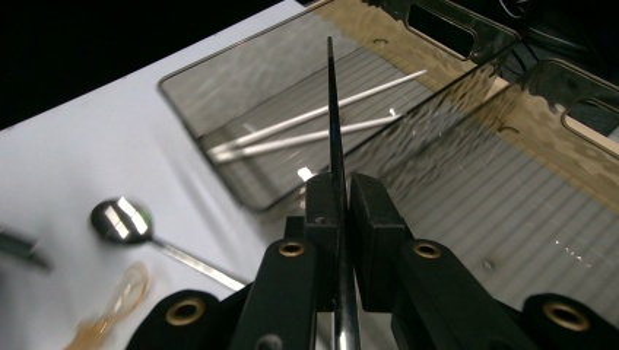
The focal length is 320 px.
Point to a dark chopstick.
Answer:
[332,123]

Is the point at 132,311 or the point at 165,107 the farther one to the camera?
the point at 165,107

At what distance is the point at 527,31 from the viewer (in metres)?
1.40

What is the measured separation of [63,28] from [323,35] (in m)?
0.29

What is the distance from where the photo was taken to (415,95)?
0.33 m

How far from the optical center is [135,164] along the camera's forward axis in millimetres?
307

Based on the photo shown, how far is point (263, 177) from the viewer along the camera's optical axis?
0.938 feet

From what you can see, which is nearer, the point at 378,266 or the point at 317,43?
the point at 378,266

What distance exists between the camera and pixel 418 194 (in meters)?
0.26

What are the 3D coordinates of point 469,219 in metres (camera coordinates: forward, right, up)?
(0.249, 0.126, -0.035)

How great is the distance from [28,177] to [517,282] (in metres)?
0.43

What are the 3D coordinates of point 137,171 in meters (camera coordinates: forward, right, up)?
(0.302, -0.163, 0.003)

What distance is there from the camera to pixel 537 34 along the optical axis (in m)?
1.41

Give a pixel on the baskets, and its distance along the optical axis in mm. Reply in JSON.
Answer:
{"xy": [469, 181], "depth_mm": 268}

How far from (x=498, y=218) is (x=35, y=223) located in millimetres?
391

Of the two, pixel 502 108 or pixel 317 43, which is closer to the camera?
pixel 502 108

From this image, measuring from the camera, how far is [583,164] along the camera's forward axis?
0.840 feet

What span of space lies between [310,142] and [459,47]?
0.17m

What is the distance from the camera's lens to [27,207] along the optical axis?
11.36 inches
